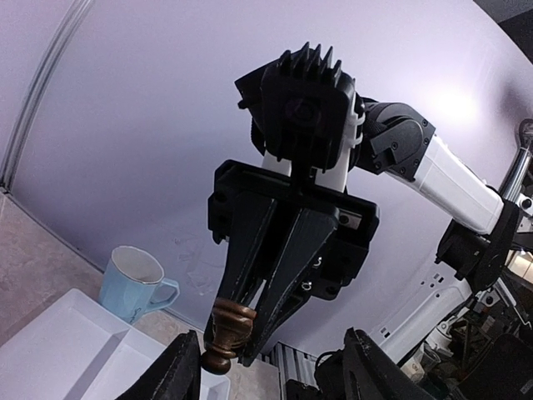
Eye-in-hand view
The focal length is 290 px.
Question: Along the gripper's own up/down axis, how far is the white tray at pixel (77, 353) from the gripper's pointing line? Answer in a sentence.
Answer: You need 8.5 inches down.

Question: distance left right from fingers to the white tray at pixel (77, 353)? Tell me briefly.
Answer: 9.7 inches left, roughly.

Question: Tool tip moves 8 inches along its heading. Still short of the white tray at pixel (77, 353) afterwards?
Answer: Nope.

